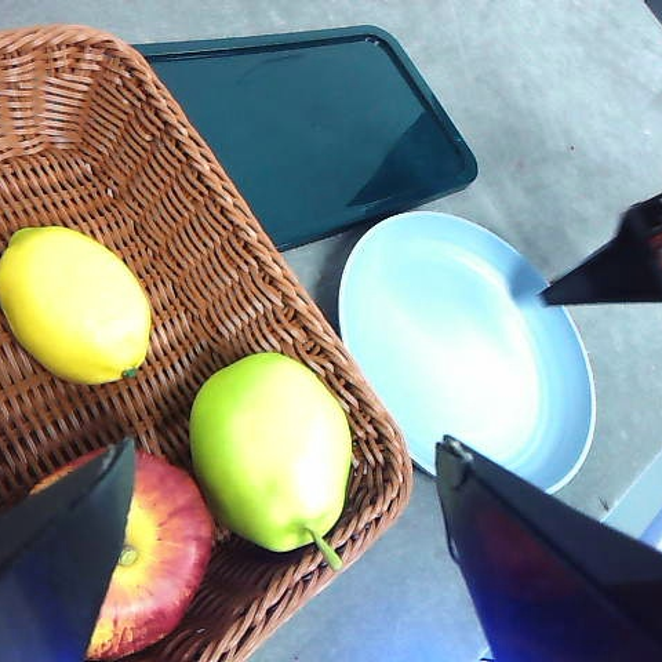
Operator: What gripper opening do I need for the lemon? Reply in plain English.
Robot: The physical width of the lemon comes out to 0.075 m.
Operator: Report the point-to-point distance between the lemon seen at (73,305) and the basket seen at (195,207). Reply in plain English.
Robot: The straight-line distance between the lemon and the basket is 0.096 m.
